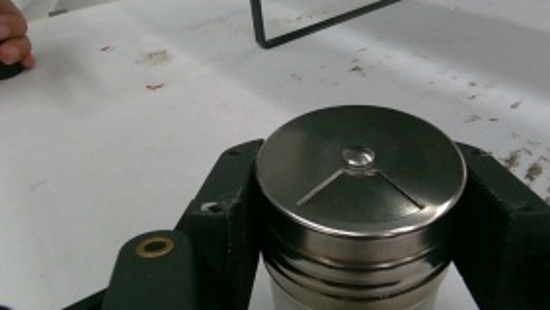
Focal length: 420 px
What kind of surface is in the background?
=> A white surface with scattered stains
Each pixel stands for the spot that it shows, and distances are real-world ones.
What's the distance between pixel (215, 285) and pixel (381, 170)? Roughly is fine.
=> Somewhere around 3 centimetres.
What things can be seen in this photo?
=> Metal container, dark gripper jaws, fingers, dark bent bar
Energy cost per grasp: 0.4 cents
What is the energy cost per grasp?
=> The energy cost per grasp is 0.4 cents.
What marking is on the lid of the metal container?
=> Two slanted lines in a V shape
